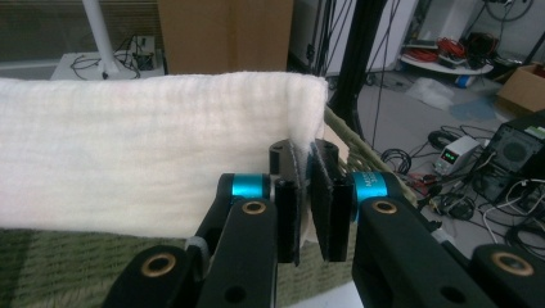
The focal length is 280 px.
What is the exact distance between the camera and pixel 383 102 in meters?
2.03

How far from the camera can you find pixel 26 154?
16.4cm

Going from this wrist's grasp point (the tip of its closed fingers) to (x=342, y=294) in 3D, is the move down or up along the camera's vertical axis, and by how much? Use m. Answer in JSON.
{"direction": "down", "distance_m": 0.139}

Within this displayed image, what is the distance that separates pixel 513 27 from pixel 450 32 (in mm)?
532

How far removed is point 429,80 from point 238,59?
1.54m

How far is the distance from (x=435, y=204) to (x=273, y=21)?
1298mm

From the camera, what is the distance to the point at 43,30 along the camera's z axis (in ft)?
6.85

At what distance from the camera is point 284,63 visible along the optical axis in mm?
1825

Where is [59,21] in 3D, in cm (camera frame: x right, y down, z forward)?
(-160.5, -100.3, 209.6)

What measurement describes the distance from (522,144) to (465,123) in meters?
0.81

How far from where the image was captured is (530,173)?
118.0 cm

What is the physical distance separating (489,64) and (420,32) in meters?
0.62

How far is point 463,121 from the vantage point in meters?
1.90

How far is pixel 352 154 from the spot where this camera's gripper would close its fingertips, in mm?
202

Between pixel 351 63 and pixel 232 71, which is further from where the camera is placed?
pixel 232 71

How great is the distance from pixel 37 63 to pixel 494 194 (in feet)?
10.28

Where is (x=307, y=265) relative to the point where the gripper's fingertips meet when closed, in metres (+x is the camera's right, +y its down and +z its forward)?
(0.021, 0.088, 0.124)

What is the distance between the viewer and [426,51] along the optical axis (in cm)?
235.0

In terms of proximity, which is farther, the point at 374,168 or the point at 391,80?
the point at 391,80

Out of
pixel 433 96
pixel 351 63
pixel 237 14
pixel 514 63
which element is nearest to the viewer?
pixel 351 63

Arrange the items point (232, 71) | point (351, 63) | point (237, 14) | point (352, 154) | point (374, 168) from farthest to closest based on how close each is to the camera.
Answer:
1. point (232, 71)
2. point (237, 14)
3. point (351, 63)
4. point (352, 154)
5. point (374, 168)

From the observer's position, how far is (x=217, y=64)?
1.72 metres

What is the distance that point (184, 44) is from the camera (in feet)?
5.20

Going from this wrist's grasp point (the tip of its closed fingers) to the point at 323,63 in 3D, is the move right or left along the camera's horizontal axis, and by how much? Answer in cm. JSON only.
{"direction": "right", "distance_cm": 20.0}

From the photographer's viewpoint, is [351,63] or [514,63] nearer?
[351,63]

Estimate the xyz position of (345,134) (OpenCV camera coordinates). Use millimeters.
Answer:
(81, -21, 309)

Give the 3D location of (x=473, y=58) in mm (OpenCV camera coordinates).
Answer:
(1669, -789, 2294)
